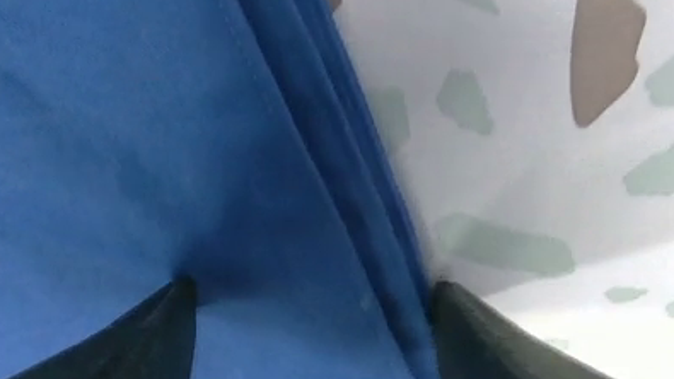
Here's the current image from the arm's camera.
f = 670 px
From this vantage point, how far off is the blue cloth seen at (57, 82) in inches? -> 4.7
What's the sideways correction so the jaws line up with the blue cloth seen at (57, 82) in inches? Use signs: + is left. -> 1.8
